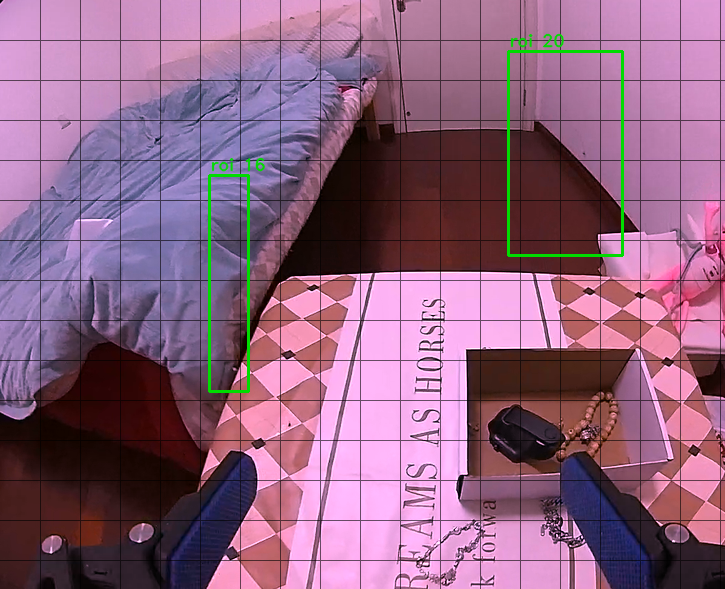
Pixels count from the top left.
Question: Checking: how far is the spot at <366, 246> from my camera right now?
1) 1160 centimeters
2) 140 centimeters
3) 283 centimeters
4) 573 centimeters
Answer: 2) 140 centimeters

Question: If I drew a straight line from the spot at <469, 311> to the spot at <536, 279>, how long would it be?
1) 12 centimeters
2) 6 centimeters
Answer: 1) 12 centimeters

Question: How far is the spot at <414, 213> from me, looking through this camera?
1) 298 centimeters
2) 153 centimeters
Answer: 2) 153 centimeters

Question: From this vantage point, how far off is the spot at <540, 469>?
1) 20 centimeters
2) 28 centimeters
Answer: 2) 28 centimeters

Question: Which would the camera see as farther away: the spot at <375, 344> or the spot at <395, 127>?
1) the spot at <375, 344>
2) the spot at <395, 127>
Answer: 2) the spot at <395, 127>

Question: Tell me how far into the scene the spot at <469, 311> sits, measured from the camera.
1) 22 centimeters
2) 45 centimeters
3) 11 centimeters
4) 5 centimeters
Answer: 2) 45 centimeters

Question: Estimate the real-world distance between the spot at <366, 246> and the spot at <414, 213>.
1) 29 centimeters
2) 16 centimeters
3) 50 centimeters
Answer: 1) 29 centimeters

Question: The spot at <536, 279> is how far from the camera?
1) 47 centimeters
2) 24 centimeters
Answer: 1) 47 centimeters

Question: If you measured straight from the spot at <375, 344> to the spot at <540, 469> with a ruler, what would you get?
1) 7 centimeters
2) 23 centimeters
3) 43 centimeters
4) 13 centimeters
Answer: 2) 23 centimeters

